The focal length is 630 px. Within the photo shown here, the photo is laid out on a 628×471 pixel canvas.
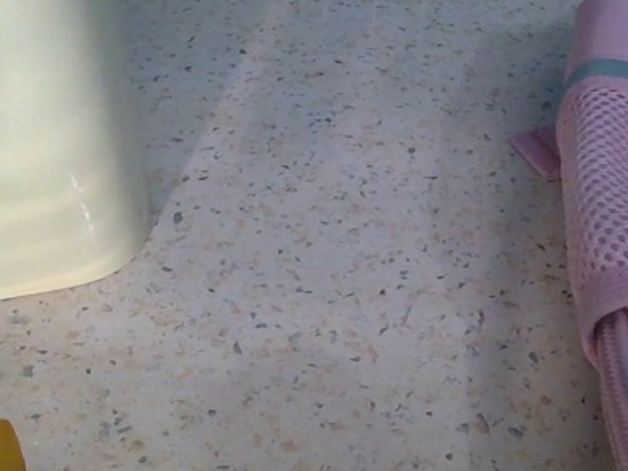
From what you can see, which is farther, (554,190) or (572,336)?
(554,190)

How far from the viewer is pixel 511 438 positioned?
0.17 m

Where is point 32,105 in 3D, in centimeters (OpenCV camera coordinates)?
(-6.8, -3.2, 15.1)

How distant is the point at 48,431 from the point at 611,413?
5.64 inches

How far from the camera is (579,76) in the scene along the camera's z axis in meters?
0.20

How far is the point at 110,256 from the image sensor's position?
200 millimetres

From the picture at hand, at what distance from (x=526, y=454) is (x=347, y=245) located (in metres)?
0.09

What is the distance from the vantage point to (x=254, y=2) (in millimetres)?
322

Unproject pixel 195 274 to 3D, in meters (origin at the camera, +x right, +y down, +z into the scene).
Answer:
(-0.039, 0.013, 0.205)

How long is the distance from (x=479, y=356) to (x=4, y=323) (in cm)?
14.4

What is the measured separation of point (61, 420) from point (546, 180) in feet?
0.62

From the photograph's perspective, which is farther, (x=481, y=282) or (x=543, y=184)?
(x=543, y=184)

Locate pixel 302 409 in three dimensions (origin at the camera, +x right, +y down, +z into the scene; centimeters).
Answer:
(-0.3, 4.8, 17.5)

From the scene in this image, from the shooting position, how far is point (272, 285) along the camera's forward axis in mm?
203

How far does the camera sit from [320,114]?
0.26 metres

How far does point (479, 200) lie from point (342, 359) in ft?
0.28

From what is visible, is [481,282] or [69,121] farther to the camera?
[481,282]

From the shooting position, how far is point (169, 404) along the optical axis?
0.17m

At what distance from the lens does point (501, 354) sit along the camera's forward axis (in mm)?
189

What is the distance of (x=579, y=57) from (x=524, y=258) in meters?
0.07

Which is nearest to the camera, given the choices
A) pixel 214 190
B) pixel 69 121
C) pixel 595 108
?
pixel 69 121

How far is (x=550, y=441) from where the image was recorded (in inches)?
6.75

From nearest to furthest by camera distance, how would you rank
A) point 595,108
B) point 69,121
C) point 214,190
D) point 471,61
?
point 69,121
point 595,108
point 214,190
point 471,61
